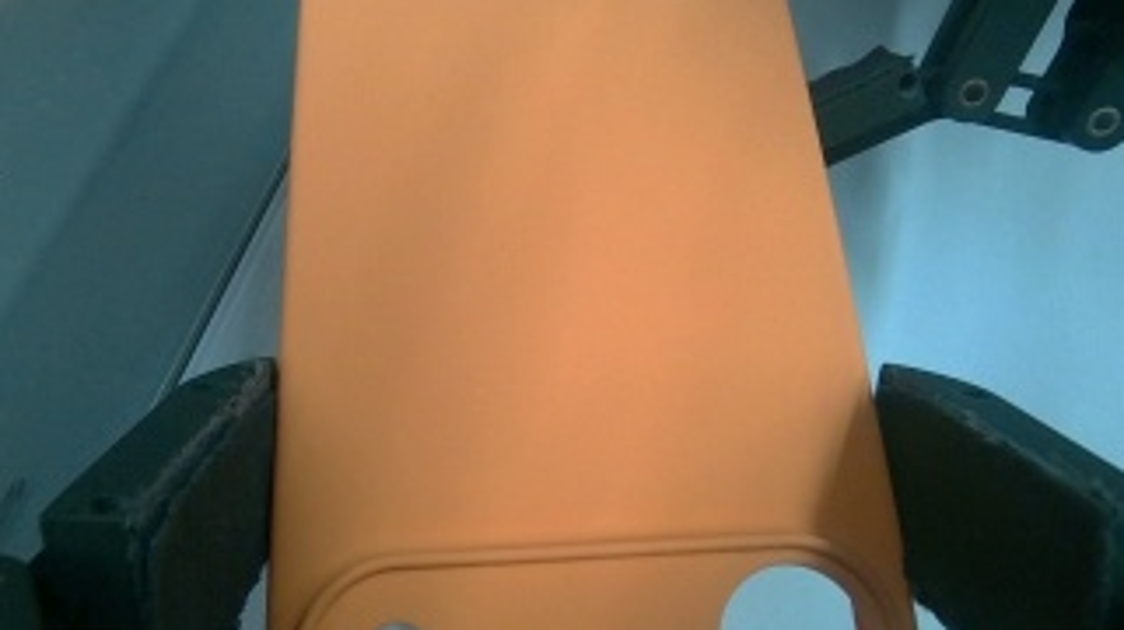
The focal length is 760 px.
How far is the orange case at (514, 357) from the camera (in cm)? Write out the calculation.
Actual size ≈ 6.5 cm
Opposite edges: (281, 357), (863, 357)
Apparent size = 863 - 281 = 582 px
Distance = focal length × actual size / apparent size = 760 × 6.5 / 582 = 8.5 cm
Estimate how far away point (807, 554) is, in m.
0.079
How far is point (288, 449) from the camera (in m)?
0.082
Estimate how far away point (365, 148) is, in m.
0.094
